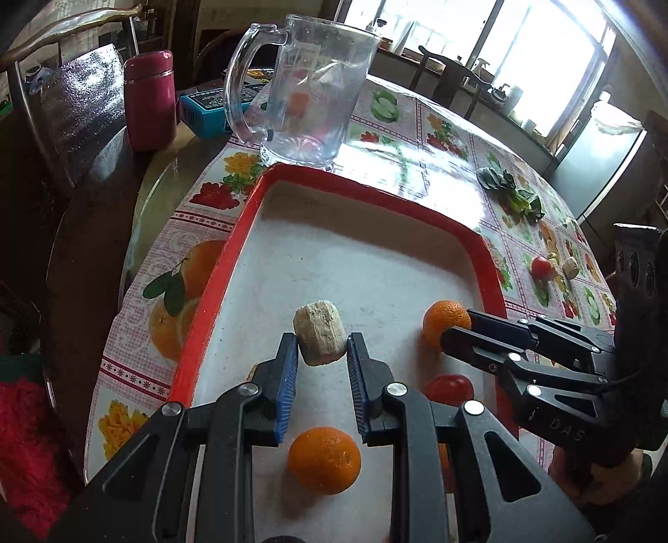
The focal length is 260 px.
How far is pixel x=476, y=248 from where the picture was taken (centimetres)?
Close to 21.3 cm.
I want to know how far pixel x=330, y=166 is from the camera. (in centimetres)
25.9 cm, roughly.
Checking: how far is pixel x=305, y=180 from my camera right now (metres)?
0.197 m, roughly.
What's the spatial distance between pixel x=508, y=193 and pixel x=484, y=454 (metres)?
Estimated: 0.444 m.
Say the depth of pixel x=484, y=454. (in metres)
I'd say 0.045 m.
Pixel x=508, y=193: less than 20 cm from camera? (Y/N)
N
